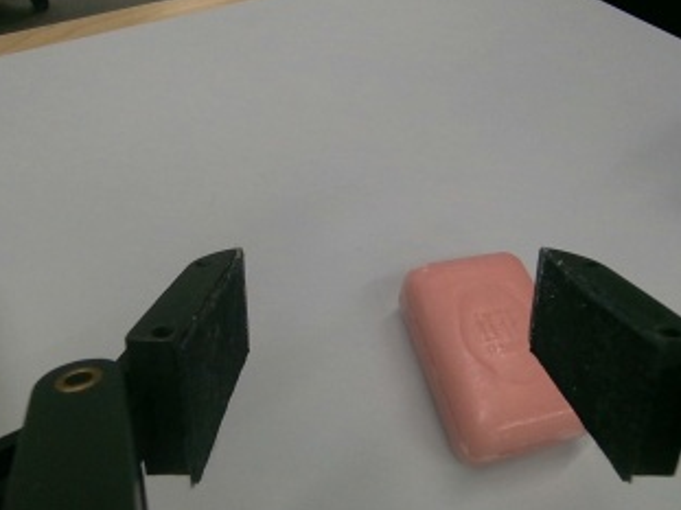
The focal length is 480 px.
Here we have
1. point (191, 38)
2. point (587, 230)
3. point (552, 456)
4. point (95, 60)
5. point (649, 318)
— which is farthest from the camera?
point (191, 38)

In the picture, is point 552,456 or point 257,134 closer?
point 552,456

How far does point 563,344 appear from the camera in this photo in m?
0.089

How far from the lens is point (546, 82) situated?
34.8 cm

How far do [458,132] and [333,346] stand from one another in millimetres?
172

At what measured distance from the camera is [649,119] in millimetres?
327

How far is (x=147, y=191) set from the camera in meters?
0.250

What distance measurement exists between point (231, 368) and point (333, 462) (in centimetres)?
10.2

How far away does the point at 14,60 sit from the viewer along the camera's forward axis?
31.6 cm

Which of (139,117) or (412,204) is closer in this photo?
(412,204)

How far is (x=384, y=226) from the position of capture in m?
0.247

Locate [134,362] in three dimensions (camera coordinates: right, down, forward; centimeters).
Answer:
(-3.0, 1.5, 6.8)

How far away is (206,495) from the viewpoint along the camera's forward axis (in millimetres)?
164

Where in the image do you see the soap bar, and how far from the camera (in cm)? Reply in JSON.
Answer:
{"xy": [487, 353], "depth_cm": 17.5}

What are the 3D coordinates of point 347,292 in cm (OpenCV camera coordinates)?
(0.3, 1.7, 22.0)

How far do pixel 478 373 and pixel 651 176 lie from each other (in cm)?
20.6

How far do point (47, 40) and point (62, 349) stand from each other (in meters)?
0.259

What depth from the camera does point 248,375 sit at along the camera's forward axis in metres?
0.192
